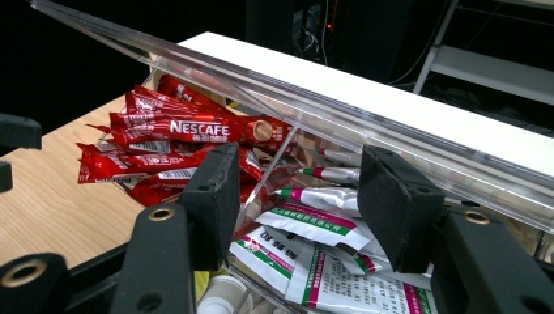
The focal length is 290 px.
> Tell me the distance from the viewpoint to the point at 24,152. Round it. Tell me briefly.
0.50 m or so.
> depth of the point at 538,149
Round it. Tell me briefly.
Depth: 0.15 m.
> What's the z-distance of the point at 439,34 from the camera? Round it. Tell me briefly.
I'd estimate 1.44 m.
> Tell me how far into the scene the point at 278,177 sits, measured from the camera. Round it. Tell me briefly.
It's 0.19 m away.
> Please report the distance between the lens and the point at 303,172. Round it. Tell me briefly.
0.19 m, roughly.
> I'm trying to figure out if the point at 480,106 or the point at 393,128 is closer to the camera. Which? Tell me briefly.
The point at 393,128, I think.
